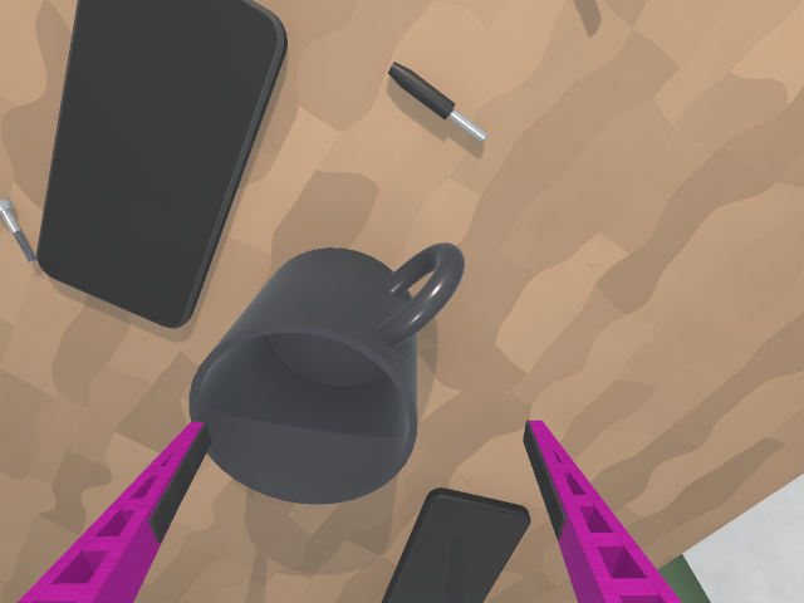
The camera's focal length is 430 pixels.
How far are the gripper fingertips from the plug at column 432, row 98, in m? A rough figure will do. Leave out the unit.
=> 0.13
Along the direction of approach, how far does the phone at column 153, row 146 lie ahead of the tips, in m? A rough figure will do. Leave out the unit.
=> 0.09
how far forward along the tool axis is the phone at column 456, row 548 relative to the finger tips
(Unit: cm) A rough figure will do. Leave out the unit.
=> 7
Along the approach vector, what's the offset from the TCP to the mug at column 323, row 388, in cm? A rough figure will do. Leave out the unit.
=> 8
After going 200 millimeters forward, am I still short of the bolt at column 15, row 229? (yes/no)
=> no
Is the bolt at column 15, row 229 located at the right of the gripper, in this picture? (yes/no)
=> no
